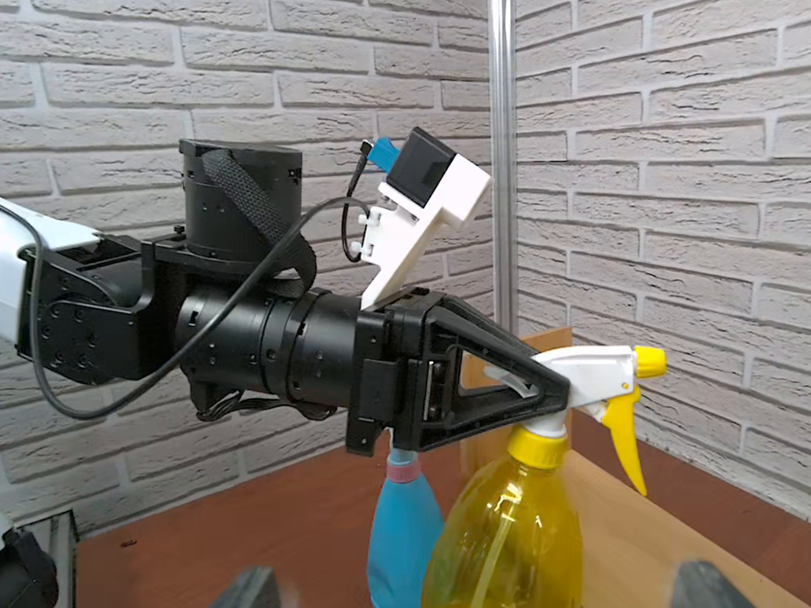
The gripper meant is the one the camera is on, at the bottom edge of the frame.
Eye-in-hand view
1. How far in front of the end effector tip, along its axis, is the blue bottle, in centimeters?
28.7
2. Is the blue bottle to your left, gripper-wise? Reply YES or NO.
YES
